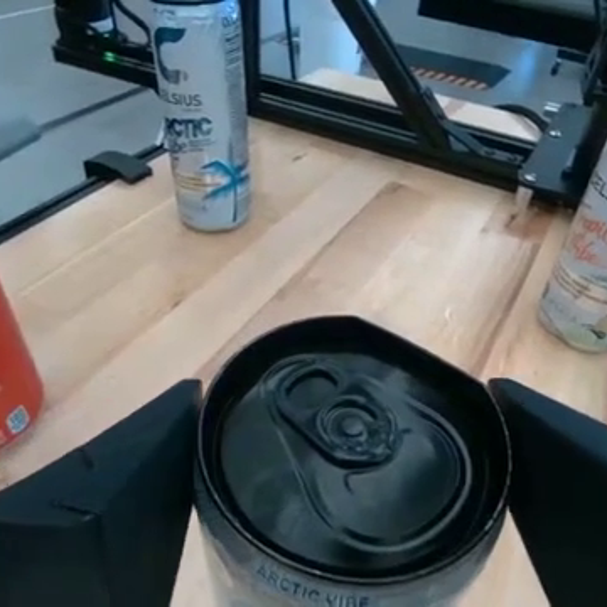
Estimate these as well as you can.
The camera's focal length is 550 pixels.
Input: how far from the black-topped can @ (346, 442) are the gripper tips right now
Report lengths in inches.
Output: 0.7
